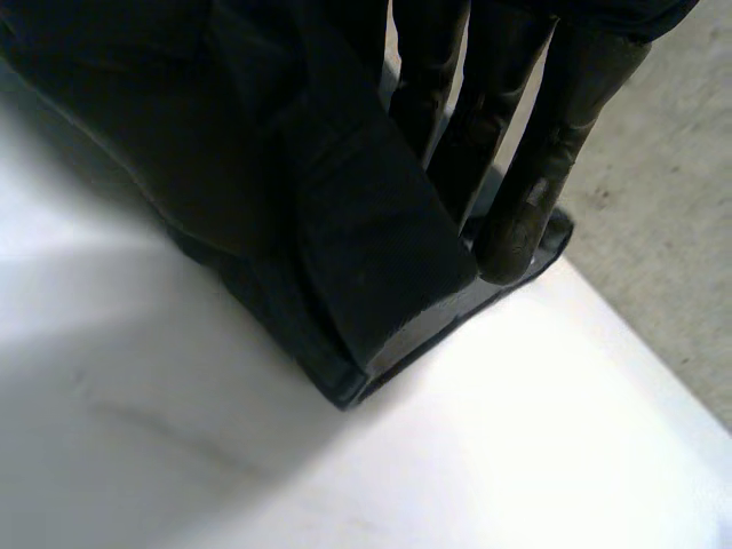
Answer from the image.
Work out how far the spot at pixel (542,299) is from the camera's viewpoint. I need it in inches. -> About 13.7 inches.
How distant is the spot at pixel (667,316) from the spot at pixel (195,516), in inches? -> About 20.7 inches.
Find out if the spot at pixel (554,428) is farther than 5 inches from the camera -> Yes.
From the camera, how far is the spot at pixel (556,423), in inches? -> About 8.8 inches.
The spot at pixel (195,516) — depth, in inches? -> About 3.8 inches.
Please tell me the depth of the spot at pixel (717,325) as seen from the camera. I need it in inches. -> About 17.9 inches.
Give me the range from the camera to the spot at pixel (665,180). I need it in inches. -> About 18.2 inches.
What's the camera's distance to the spot at pixel (667,316), in inches? -> About 18.8 inches.
